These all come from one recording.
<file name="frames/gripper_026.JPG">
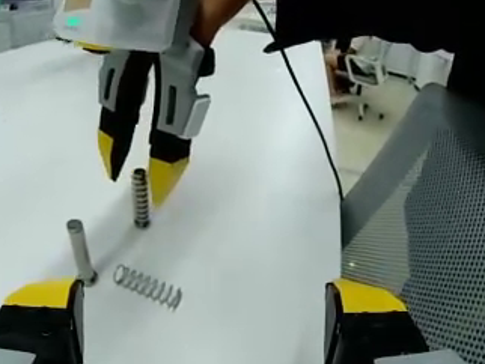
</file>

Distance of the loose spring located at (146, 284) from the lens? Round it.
It's 23 centimeters away.
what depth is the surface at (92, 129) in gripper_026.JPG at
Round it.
Estimated at 44 centimeters.
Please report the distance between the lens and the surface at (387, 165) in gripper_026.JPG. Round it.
Somewhere near 31 centimeters.
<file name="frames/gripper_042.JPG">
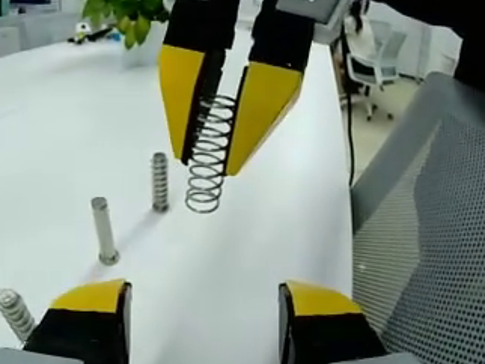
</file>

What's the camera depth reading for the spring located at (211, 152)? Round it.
About 13 centimeters.
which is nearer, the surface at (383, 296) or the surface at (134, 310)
The surface at (134, 310) is in front.
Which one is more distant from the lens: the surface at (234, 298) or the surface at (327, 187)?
That would be the surface at (327, 187).
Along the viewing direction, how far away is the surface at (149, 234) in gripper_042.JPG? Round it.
I'd estimate 27 centimeters.
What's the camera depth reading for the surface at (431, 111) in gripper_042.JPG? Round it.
Its depth is about 27 centimeters.
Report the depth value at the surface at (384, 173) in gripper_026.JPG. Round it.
I'd say 31 centimeters.
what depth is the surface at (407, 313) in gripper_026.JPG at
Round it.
Its depth is about 9 centimeters.
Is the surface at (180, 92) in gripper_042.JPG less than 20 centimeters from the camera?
yes
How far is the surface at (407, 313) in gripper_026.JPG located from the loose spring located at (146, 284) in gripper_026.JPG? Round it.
Somewhere around 19 centimeters.
